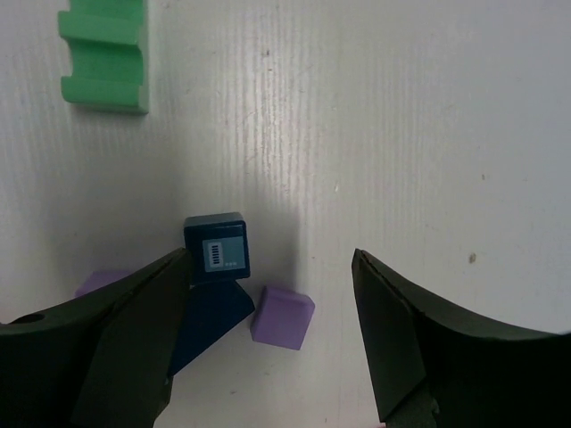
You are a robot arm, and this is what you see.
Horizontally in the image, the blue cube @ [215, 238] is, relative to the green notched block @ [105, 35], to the right.
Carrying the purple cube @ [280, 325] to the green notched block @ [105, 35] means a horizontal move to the left in the frame.
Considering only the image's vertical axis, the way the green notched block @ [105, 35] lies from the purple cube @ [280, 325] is up.
